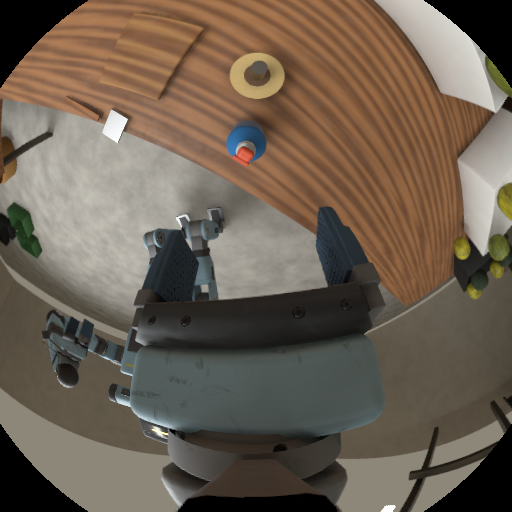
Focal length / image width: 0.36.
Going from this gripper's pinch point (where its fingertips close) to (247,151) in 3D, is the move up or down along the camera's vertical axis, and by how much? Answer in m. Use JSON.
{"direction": "up", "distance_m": 0.172}

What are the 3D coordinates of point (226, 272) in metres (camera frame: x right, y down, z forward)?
(-0.349, 0.195, 2.159)

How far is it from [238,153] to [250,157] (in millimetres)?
23

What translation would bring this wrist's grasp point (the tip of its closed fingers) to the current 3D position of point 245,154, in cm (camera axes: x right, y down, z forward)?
(-1.5, -16.7, 16.3)

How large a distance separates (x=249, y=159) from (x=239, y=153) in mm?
21

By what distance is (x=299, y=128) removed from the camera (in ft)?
1.47

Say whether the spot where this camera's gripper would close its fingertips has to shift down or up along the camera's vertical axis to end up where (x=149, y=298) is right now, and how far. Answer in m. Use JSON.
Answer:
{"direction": "down", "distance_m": 0.035}

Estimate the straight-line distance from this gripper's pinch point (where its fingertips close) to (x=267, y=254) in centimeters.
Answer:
182.0

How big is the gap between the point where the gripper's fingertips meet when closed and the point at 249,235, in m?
1.62

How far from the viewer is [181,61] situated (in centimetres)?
26.5

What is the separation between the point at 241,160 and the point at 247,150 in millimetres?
25

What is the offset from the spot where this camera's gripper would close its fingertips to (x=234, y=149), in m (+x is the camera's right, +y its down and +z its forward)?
(-0.042, -0.213, 0.214)

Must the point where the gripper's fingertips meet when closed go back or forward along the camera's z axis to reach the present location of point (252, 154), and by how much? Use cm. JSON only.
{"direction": "forward", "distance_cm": 16.5}

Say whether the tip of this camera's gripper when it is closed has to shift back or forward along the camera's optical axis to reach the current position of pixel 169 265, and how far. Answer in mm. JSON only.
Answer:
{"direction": "back", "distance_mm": 28}

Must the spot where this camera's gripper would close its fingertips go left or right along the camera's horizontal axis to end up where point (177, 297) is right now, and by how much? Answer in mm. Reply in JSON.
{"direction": "left", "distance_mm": 46}

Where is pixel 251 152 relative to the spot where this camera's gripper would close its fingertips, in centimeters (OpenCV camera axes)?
(-0.4, -17.2, 16.3)

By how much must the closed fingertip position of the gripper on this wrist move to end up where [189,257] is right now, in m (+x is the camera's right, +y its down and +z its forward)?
(-0.046, 0.014, 0.002)

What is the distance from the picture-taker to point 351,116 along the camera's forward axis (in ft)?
1.31

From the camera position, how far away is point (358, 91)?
1.088ft

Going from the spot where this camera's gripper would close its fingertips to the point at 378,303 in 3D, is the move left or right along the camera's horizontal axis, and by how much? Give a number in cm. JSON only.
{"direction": "right", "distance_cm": 5.4}
